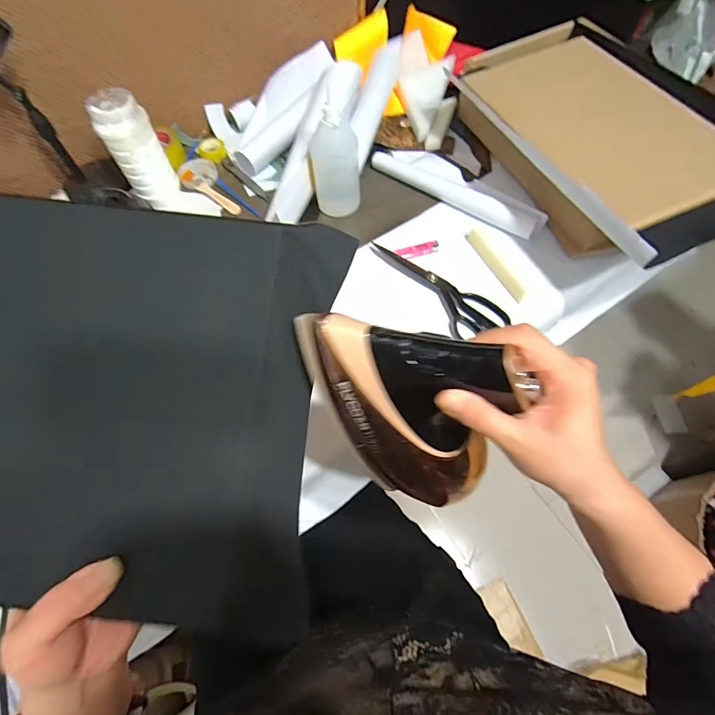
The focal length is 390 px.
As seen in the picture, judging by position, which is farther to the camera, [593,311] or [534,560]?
[534,560]

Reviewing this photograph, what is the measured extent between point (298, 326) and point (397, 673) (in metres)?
0.243

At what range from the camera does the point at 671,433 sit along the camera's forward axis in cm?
117.3

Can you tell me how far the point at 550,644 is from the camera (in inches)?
41.36

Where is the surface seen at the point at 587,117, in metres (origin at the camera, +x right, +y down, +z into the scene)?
(0.371, -0.387, 0.634)

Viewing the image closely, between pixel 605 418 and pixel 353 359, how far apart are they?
1.346 m

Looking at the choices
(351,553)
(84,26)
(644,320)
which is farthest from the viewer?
(644,320)

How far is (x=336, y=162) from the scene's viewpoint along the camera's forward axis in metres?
0.609

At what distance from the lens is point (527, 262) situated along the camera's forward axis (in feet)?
2.004

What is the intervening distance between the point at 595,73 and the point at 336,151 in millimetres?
426

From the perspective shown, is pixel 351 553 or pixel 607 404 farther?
pixel 607 404

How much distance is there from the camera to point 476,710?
0.227m

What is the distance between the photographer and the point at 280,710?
262 mm

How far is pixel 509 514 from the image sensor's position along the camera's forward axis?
1175 millimetres

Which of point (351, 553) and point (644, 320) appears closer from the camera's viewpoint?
point (351, 553)

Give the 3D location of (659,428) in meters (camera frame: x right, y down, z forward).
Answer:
(0.923, 0.216, 1.203)

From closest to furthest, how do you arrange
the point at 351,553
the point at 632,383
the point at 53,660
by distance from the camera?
the point at 53,660, the point at 351,553, the point at 632,383

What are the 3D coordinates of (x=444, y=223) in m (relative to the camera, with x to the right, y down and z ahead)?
(0.148, -0.228, 0.672)

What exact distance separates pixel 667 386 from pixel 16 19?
177.9 centimetres

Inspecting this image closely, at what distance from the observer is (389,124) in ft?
2.601

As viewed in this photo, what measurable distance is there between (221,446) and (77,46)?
776 mm

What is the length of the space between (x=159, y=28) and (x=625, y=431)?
1.546 metres

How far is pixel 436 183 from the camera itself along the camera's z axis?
718 mm
